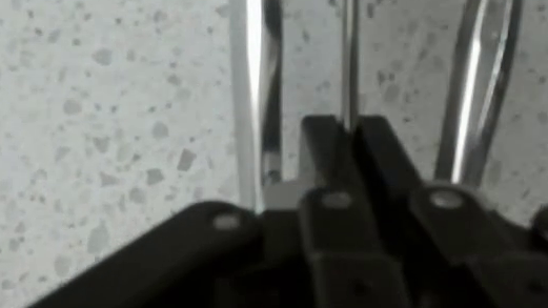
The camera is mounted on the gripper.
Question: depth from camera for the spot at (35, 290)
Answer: about 0.178 m

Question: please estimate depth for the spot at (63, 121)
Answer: about 0.169 m

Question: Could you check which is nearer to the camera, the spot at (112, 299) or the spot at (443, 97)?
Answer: the spot at (112, 299)

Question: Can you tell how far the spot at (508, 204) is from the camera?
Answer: about 0.199 m

